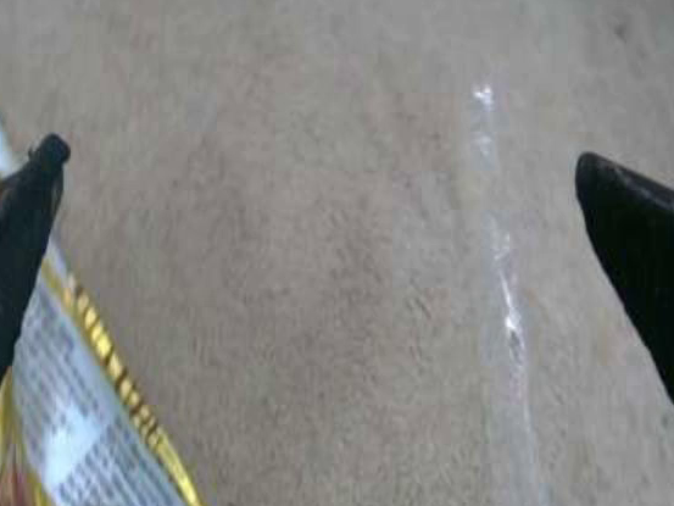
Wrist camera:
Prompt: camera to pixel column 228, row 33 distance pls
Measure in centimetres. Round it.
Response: 25 centimetres

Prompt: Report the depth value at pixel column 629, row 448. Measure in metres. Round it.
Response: 0.32 metres

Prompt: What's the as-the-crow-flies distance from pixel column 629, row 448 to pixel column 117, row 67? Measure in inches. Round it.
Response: 11 inches

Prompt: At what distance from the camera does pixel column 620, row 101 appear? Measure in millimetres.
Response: 417 millimetres

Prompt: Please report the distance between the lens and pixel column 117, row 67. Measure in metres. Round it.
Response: 0.23 metres

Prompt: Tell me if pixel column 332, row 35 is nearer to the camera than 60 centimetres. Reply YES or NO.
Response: YES

